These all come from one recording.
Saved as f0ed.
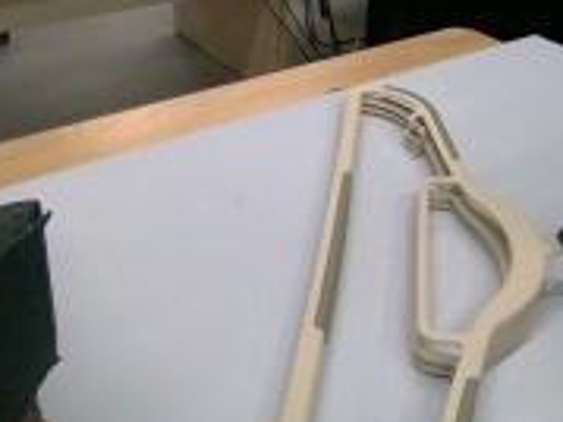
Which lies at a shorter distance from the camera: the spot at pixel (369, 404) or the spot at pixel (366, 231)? The spot at pixel (369, 404).
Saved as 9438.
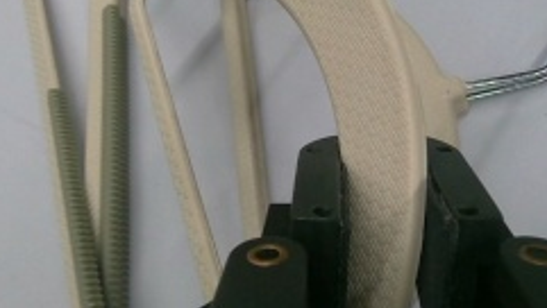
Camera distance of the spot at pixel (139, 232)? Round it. Roughly 0.17 m.
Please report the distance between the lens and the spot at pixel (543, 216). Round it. Roughly 0.14 m from the viewpoint.
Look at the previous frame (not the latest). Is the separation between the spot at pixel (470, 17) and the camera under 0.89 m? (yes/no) no
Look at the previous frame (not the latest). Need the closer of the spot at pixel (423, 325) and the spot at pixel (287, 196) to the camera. The spot at pixel (423, 325), by the look of it.
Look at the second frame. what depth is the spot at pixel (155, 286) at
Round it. I'd say 0.16 m.
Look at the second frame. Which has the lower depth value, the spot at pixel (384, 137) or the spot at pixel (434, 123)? That would be the spot at pixel (384, 137).
